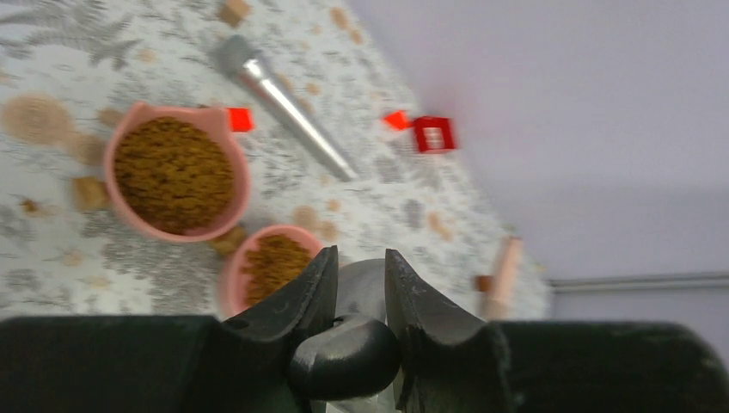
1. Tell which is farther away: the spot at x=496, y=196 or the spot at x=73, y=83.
The spot at x=496, y=196.
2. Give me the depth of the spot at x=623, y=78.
571mm.
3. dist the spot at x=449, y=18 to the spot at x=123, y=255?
570mm.
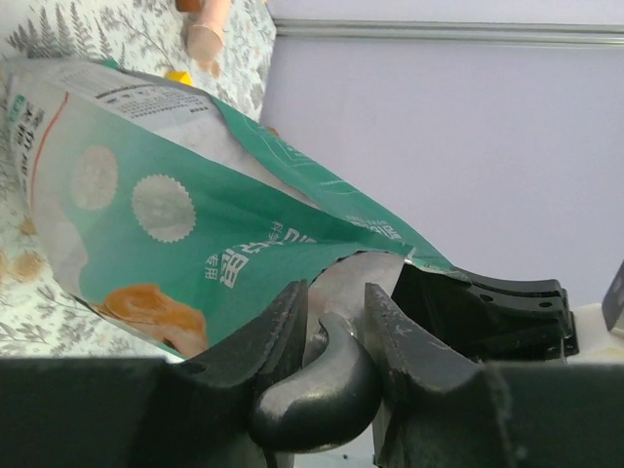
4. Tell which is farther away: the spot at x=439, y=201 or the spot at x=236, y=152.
The spot at x=439, y=201.
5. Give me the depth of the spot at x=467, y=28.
848mm.
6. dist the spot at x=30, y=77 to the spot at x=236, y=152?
227mm.
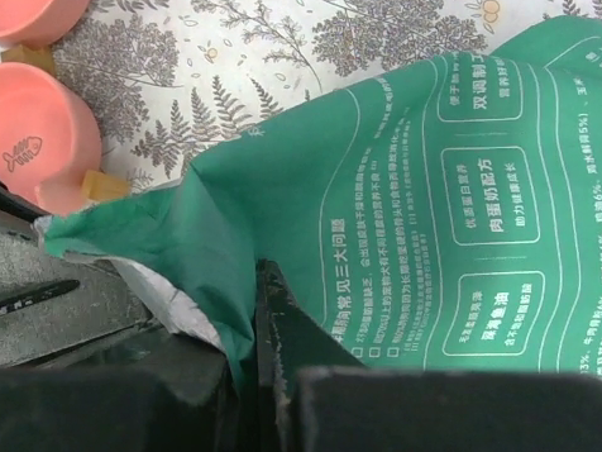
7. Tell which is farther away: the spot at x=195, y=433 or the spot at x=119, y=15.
The spot at x=119, y=15.
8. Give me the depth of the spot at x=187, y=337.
93mm.
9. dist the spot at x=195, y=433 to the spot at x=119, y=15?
453mm.
